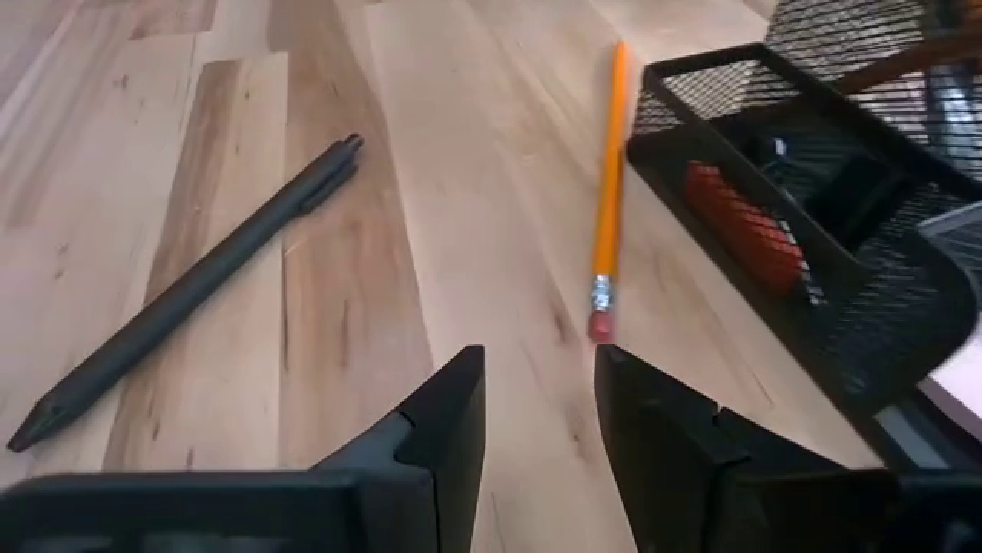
For a student exercise: find the displacement, in the gripper frame, from the fingertips to the orange pencil at 608,214.
=> The fingertips need to go 2.8 centimetres right, 1.4 centimetres up and 7.9 centimetres forward.
How far should I advance the hand so its fingertips are level with the black pen at 94,377?
=> The black pen at 94,377 is 2.2 centimetres ahead.
Q: in the end effector's frame, how should the end effector translate to align with the black pen at 94,377?
=> You'd go 12.3 centimetres left and 1.8 centimetres down.
